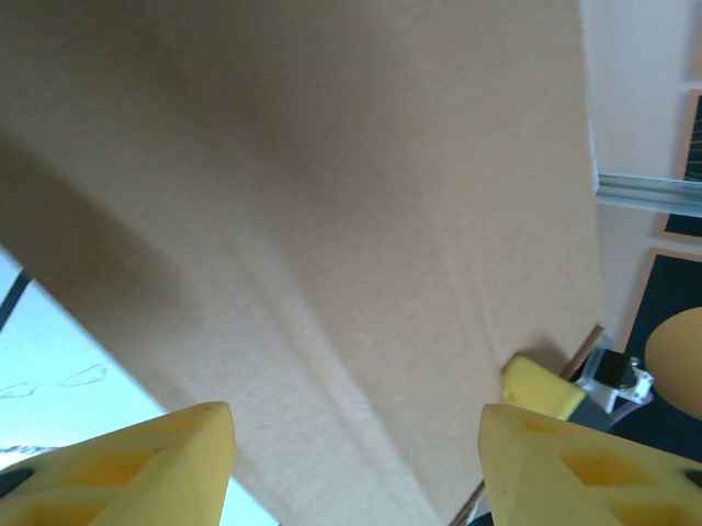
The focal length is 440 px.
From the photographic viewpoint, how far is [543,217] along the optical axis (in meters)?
0.202

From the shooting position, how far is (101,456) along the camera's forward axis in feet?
0.230

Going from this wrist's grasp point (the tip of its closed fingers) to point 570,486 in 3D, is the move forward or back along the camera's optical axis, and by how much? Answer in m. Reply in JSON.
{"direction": "back", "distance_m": 0.033}

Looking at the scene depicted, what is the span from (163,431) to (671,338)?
81.1cm

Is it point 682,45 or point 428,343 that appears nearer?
point 428,343

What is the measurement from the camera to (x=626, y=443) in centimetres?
7.2

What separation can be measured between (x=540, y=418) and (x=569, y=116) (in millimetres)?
159

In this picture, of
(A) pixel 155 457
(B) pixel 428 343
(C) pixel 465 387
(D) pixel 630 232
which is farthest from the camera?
(D) pixel 630 232

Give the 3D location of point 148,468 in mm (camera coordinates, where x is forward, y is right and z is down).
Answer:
(65, -30, 31)

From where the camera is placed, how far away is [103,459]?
0.231ft

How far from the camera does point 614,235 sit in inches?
30.30

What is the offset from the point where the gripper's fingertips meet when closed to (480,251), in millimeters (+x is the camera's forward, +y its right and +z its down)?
(93, 55, -40)

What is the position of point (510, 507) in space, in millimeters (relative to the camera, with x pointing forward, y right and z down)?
(78, 29, 44)

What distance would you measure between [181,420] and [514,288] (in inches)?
6.60

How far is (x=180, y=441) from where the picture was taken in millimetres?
72

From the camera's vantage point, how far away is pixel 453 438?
0.701 ft

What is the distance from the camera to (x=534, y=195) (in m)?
0.194

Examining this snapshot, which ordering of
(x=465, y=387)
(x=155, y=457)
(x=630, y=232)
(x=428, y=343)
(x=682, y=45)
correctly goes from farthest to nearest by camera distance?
(x=630, y=232) → (x=682, y=45) → (x=465, y=387) → (x=428, y=343) → (x=155, y=457)

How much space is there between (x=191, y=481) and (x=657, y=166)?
84.5 centimetres

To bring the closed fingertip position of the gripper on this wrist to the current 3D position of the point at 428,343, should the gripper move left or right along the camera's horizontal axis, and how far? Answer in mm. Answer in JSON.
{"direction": "right", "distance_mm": 32}

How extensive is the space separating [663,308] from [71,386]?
81.2 cm

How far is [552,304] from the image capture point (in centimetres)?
23.2

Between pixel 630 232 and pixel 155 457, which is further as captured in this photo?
pixel 630 232

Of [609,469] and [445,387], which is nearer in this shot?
[609,469]

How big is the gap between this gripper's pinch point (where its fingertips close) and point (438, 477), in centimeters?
14.9

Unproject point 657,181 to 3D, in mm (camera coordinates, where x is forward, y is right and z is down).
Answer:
(730, 525, -143)

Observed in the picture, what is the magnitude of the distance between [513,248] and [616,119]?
0.589 meters
